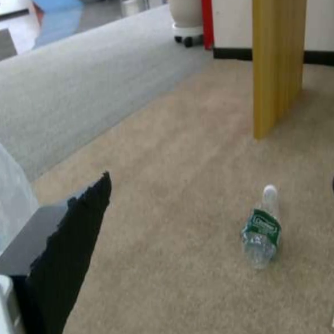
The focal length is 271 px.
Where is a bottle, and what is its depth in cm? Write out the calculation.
Pixel: (261, 237)
Opposite edges: (244, 226), (280, 226)
Span in the image = 280 − 244 = 36 px
Real span ≈ 7.1 cm
Distance = focal length × real span ÷ span in the image = 271 × 7.1 ÷ 36 = 53.4 cm
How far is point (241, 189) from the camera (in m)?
0.68
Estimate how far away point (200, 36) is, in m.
1.82
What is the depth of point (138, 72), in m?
1.62
